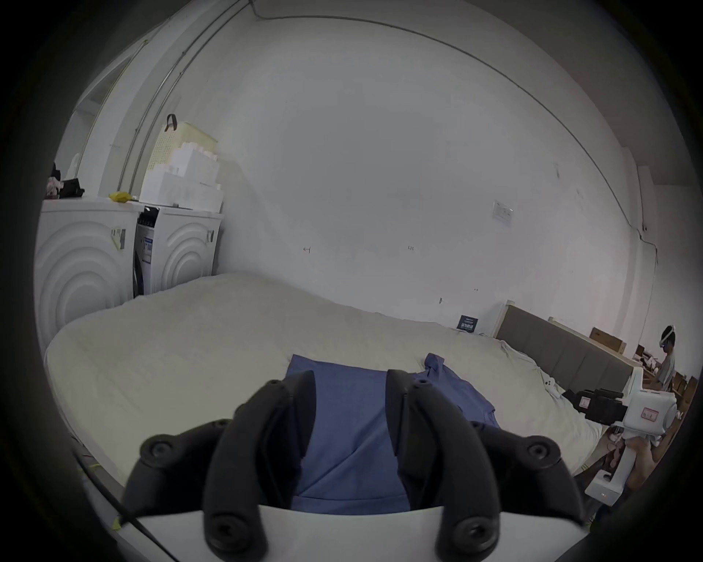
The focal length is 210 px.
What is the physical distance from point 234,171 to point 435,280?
5.339 feet

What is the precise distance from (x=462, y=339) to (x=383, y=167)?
1.225 metres

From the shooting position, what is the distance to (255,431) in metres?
0.053

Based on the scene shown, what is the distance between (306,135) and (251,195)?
553 mm

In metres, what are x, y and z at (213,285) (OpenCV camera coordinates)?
(-0.662, 0.020, 0.854)

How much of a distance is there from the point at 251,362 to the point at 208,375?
0.128 m

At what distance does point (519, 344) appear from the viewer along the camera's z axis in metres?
1.089

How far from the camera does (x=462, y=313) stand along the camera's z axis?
4.696ft

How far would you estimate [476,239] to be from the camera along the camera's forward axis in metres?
1.332

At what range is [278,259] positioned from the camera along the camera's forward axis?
131.3 centimetres

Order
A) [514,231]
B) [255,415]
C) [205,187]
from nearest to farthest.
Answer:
1. [255,415]
2. [205,187]
3. [514,231]

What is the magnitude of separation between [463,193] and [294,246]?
1.242 m

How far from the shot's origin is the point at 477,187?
1.259m

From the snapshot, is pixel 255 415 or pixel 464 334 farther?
pixel 464 334

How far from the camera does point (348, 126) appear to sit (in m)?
1.159

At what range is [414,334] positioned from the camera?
1063 mm

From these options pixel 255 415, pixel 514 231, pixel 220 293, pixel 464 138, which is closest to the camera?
pixel 255 415

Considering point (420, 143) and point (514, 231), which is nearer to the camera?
point (420, 143)

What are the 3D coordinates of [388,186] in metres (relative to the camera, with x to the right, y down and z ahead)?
(0.238, -0.624, 1.250)

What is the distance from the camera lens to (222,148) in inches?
45.06

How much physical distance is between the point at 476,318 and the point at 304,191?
1579mm

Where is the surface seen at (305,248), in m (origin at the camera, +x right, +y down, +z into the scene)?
(-0.300, -0.214, 1.308)

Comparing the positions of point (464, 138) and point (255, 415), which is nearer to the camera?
point (255, 415)
